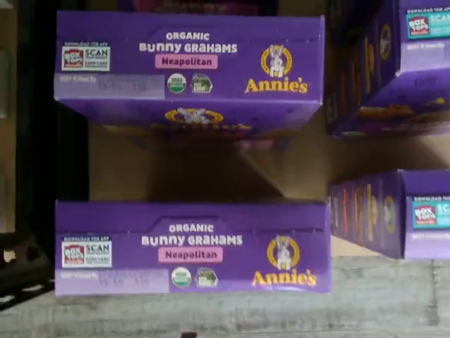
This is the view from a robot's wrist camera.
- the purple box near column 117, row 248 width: 4 cm
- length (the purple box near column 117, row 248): 13 cm
